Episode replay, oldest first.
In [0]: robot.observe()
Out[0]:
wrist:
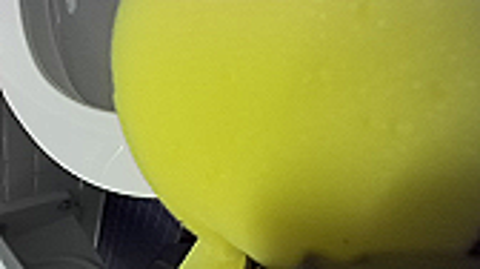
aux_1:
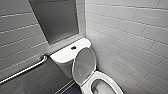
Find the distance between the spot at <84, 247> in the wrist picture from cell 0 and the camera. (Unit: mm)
917
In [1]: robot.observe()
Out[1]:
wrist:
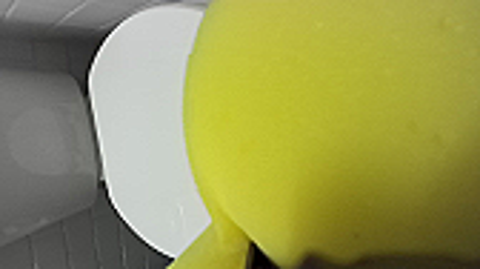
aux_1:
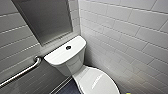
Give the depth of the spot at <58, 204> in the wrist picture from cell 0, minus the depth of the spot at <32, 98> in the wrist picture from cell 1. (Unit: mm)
390
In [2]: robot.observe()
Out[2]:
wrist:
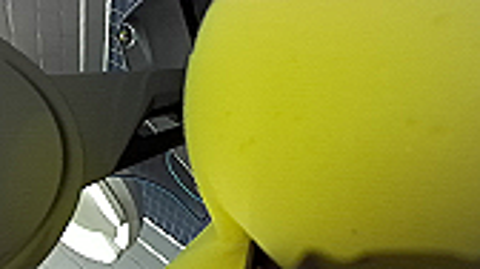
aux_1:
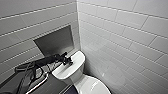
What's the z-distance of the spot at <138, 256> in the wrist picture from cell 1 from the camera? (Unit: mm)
930
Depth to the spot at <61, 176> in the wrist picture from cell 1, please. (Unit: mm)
553
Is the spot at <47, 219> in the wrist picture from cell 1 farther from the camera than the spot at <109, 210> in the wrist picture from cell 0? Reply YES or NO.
NO
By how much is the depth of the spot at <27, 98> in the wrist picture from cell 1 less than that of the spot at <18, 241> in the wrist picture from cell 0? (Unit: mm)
316
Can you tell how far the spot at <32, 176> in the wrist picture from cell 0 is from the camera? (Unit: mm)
829
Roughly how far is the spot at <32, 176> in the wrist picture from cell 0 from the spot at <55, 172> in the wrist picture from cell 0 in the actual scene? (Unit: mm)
72
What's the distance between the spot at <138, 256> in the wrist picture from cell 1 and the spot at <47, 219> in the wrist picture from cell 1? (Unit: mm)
456
